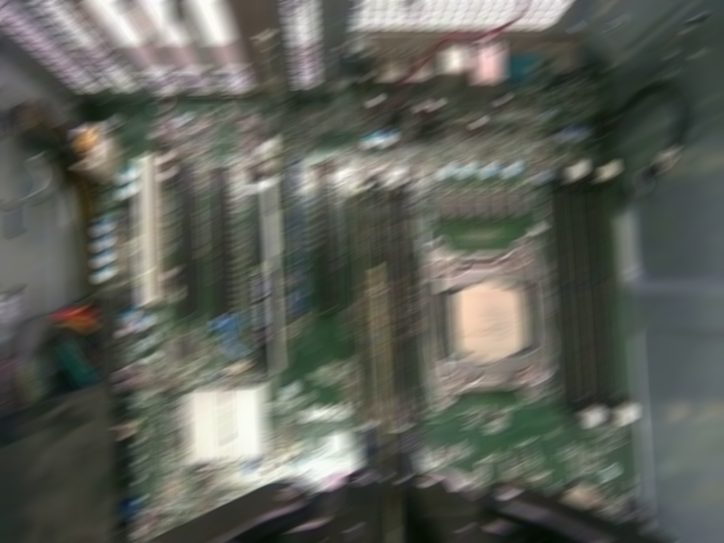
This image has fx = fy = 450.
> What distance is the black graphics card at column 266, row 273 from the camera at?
roughly 7.9 inches
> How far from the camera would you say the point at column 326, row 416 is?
roughly 10.6 inches
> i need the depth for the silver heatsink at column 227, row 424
roughly 10.1 inches
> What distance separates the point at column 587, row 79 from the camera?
roughly 11.4 inches
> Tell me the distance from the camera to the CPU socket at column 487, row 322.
roughly 10.6 inches
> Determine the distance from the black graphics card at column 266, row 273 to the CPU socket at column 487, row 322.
roughly 5.5 inches
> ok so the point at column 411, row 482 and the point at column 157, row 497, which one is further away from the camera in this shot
the point at column 157, row 497
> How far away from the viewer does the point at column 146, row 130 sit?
roughly 10.6 inches
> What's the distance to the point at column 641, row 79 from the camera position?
roughly 9.9 inches
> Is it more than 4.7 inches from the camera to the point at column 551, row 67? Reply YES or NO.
YES
